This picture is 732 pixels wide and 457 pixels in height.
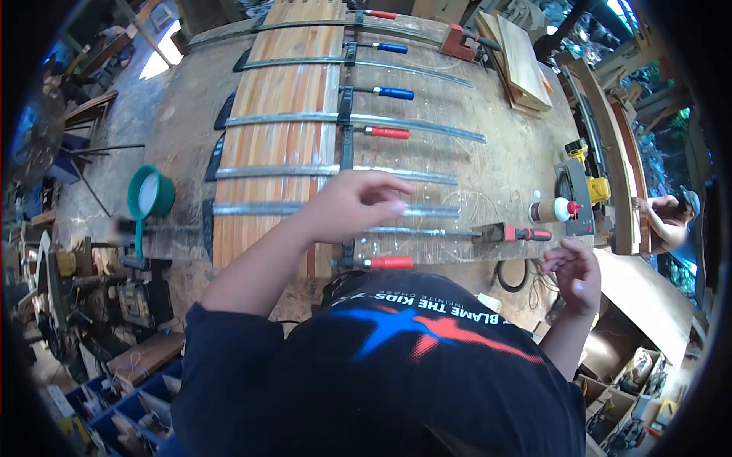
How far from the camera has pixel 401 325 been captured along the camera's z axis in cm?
23.3

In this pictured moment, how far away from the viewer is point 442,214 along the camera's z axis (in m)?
0.502

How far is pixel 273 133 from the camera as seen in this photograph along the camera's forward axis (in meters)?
0.484

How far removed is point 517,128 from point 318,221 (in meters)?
0.809

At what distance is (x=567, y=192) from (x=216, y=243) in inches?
43.64

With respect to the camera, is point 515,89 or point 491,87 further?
point 491,87

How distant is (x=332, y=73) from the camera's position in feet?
1.645

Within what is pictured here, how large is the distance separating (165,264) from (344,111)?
1695 mm

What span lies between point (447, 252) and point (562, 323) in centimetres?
36.4

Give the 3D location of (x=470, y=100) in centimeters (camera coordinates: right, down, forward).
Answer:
(37.0, -45.6, 63.0)

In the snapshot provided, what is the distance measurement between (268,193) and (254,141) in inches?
5.52

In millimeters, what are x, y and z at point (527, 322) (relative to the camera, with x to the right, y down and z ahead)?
(1445, 749, 1549)

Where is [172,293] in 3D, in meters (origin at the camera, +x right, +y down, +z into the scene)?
(-1.462, 0.443, 1.347)

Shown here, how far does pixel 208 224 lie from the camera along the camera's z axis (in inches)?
17.84

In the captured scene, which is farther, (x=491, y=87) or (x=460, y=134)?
(x=491, y=87)

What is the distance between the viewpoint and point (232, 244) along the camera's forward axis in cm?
46.7

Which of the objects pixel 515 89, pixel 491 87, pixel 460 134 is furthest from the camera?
pixel 491 87

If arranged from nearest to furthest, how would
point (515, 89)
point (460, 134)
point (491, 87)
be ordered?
point (460, 134) → point (515, 89) → point (491, 87)

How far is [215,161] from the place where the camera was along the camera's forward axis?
0.456 meters

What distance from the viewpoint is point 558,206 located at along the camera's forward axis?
19.46 inches

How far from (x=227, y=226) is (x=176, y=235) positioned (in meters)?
0.260

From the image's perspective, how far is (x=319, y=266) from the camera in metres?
0.479
